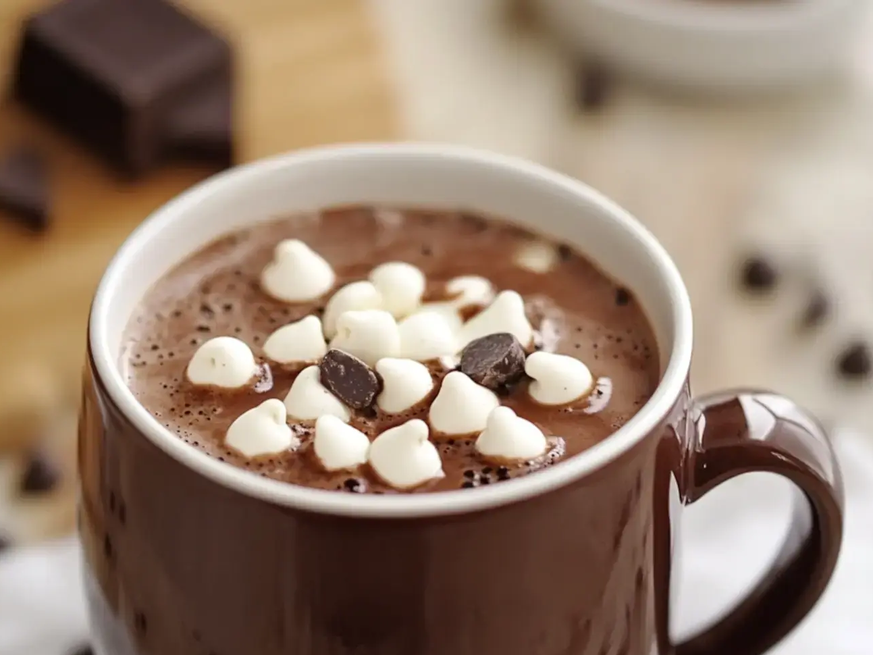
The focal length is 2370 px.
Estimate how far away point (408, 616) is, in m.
0.312
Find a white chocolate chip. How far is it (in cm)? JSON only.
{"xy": [405, 456], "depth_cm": 32.0}
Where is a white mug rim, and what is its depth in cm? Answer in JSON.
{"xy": [416, 498], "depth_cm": 30.5}
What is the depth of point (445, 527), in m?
0.305
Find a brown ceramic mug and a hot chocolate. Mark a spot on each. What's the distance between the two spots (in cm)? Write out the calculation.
Brown ceramic mug: pixel (420, 601), depth ≈ 31.1 cm
Hot chocolate: pixel (389, 352), depth ≈ 34.1 cm
Gap across the image ≈ 3.5 cm
Depth gap = 34.1 - 31.1 = 3.0 cm
Total distance = √(gap across the image² + depth gap²) = √(3.5² + 3.0²) = 4.6 cm
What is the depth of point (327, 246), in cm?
36.8
